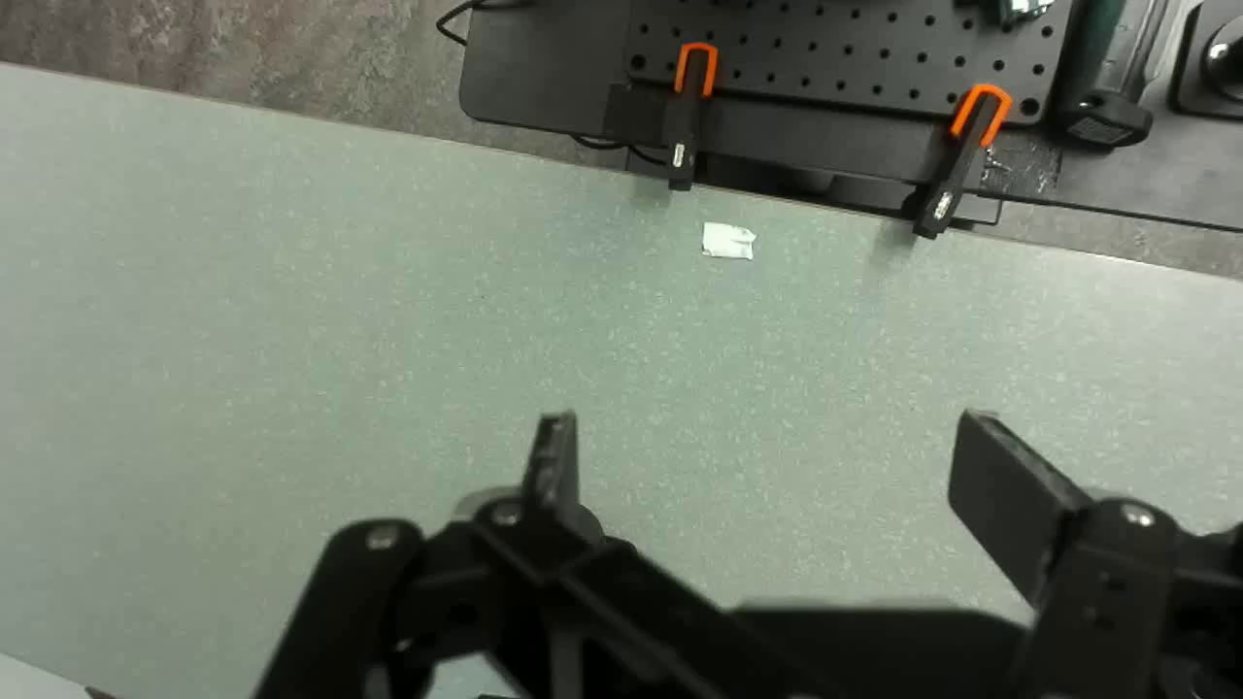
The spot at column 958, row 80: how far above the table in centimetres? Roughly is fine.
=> ~2 centimeters
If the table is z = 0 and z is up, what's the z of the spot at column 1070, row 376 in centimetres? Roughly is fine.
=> ~0 centimeters
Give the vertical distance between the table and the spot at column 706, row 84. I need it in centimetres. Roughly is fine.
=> ~3 centimeters
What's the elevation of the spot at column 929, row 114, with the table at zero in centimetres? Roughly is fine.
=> ~2 centimeters
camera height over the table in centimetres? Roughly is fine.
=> ~58 centimeters
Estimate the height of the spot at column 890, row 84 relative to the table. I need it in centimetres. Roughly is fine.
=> ~2 centimeters
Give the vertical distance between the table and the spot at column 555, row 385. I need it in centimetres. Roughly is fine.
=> ~0 centimeters
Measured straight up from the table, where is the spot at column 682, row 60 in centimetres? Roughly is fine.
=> ~3 centimeters
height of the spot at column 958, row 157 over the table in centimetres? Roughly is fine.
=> ~4 centimeters
